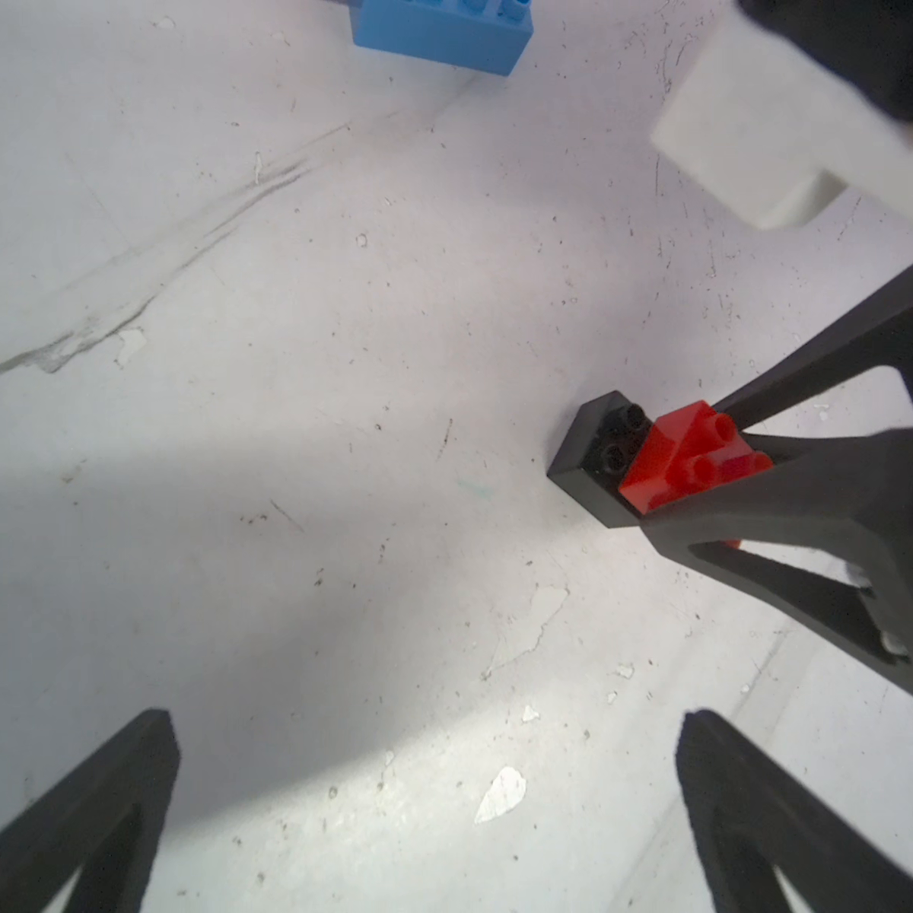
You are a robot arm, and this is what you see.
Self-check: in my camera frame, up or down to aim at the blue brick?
Up
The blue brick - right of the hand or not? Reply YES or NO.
YES
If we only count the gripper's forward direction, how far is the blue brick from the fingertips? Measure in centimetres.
About 16.5cm
